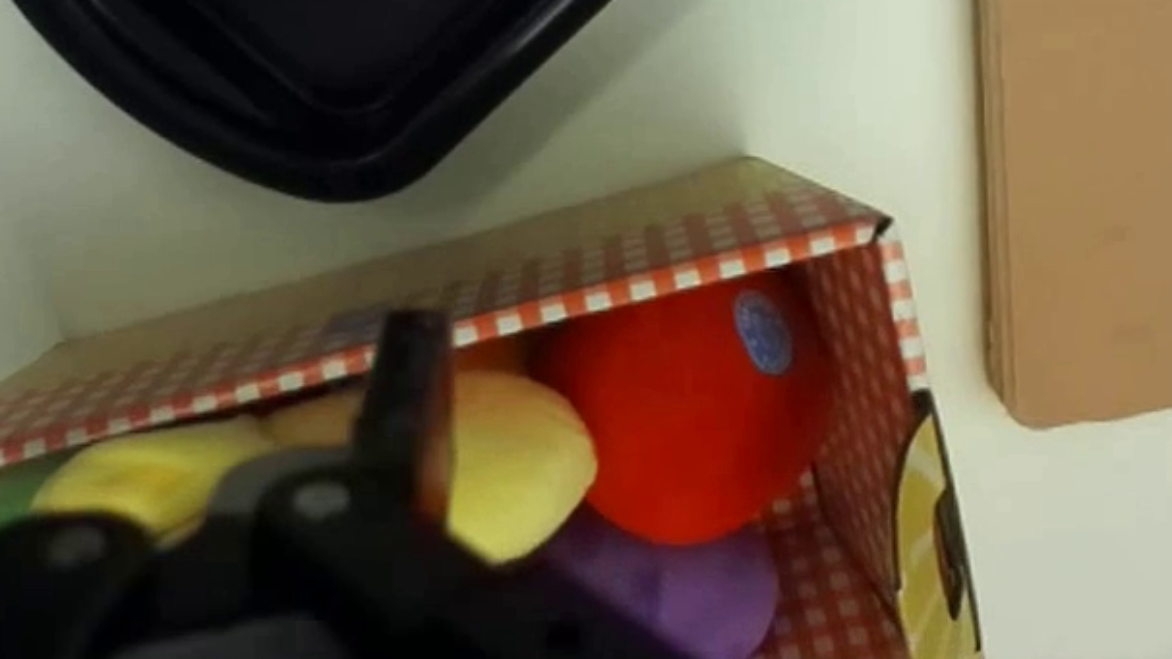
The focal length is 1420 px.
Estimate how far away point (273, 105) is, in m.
0.394
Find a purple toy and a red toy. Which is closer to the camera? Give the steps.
Purple toy: at (697, 590), depth ~ 39.8 cm
Red toy: at (689, 372), depth ~ 35.6 cm
Compare the depths: 35.6 < 39.8
Answer: red toy
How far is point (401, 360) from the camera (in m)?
0.141
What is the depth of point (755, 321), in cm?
36.5
